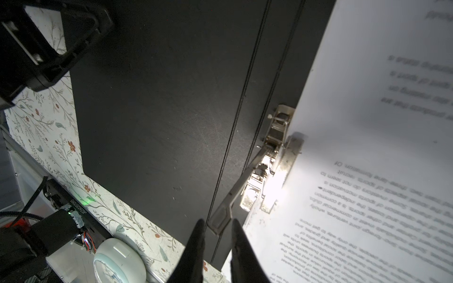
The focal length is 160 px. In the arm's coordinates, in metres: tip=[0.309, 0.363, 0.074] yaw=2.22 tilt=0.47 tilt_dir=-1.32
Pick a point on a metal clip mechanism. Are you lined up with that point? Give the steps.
Metal clip mechanism: at (271, 146)
Spot straight below the gripper: (244, 178)
Error right in the image ≈ 0.022 m
Error up in the image ≈ 0.032 m
Image right, in the arm's axes = (cos(yaw), sin(yaw)) = (cos(2.22), sin(2.22)) = (-0.605, 0.797)
Image up, in the arm's axes = (-sin(yaw), cos(yaw)) = (-0.797, -0.605)
Move = error right · image right + error up · image up = 0.022 · (-0.605, 0.797) + 0.032 · (-0.797, -0.605) = (-0.039, -0.002) m
New position = tip + move = (0.309, 0.363) + (-0.039, -0.002) = (0.270, 0.361) m
Length of the move = √((-0.039)² + (-0.002)²) = 0.039 m
Lined up (within 0.02 m)? 0.039 ≥ 0.02, so no
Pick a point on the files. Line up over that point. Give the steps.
Files: at (368, 122)
Spot straight below the gripper: (244, 178)
Error right in the image ≈ 0.077 m
Error up in the image ≈ 0.056 m
Image right, in the arm's axes = (cos(yaw), sin(yaw)) = (cos(2.22), sin(2.22)) = (-0.605, 0.797)
Image up, in the arm's axes = (-sin(yaw), cos(yaw)) = (-0.797, -0.605)
Move = error right · image right + error up · image up = 0.077 · (-0.605, 0.797) + 0.056 · (-0.797, -0.605) = (-0.091, 0.027) m
New position = tip + move = (0.309, 0.363) + (-0.091, 0.027) = (0.218, 0.390) m
Length of the move = √((-0.091)² + 0.027²) = 0.095 m
Lined up before moving (within 0.02 m)? 0.095 ≥ 0.02, so no
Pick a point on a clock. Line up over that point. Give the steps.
Clock: at (118, 262)
Spot straight below the gripper: (244, 178)
Error right in the image ≈ -0.198 m
Error up in the image ≈ -0.181 m
Image right, in the arm's axes = (cos(yaw), sin(yaw)) = (cos(2.22), sin(2.22)) = (-0.605, 0.797)
Image up, in the arm's axes = (-sin(yaw), cos(yaw)) = (-0.797, -0.605)
Move = error right · image right + error up · image up = -0.198 · (-0.605, 0.797) + (-0.181) · (-0.797, -0.605) = (0.264, -0.048) m
New position = tip + move = (0.309, 0.363) + (0.264, -0.048) = (0.573, 0.315) m
Length of the move = √(0.264² + (-0.048)²) = 0.268 m
Lined up before moving (within 0.02 m)? 0.268 ≥ 0.02, so no
